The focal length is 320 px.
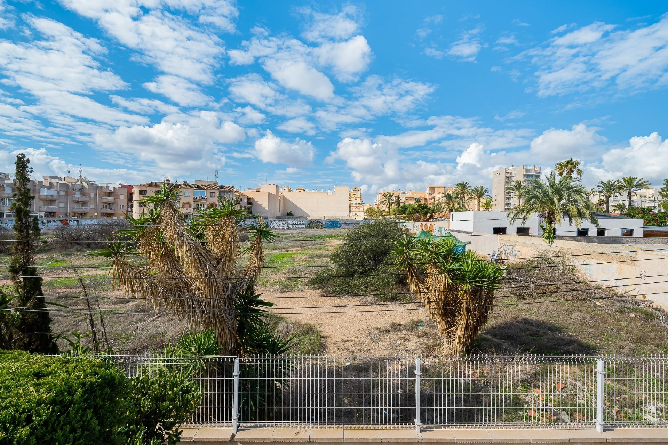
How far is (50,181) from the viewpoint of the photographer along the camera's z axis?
6078cm

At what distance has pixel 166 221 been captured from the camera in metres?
7.02

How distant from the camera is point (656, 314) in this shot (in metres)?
13.2

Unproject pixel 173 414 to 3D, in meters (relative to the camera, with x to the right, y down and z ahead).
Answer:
(-2.52, 3.00, 5.00)

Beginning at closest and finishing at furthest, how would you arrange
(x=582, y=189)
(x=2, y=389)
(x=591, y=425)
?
(x=2, y=389) < (x=591, y=425) < (x=582, y=189)

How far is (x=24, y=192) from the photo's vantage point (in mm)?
9492

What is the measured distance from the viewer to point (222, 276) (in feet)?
24.4

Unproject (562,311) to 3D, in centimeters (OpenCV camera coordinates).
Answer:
(1037, 405, 1450)

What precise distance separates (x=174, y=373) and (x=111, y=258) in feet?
9.65

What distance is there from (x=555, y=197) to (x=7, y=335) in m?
24.1

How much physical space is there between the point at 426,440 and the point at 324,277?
15.1m

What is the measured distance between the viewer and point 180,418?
196 inches

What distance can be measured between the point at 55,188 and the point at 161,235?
2874 inches

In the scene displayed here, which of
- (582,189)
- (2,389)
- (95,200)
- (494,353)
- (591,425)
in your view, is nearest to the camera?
(2,389)

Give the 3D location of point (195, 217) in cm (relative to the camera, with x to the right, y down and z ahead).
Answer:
(-368, -14, 847)

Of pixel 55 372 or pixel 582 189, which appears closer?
pixel 55 372

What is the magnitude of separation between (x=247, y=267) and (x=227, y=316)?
1.20 metres

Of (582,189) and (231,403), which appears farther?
(582,189)

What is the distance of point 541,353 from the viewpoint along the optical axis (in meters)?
10.4

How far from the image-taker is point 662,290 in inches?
533

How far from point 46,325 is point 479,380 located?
10.9 m

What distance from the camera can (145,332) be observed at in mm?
12031

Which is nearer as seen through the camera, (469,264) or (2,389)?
(2,389)
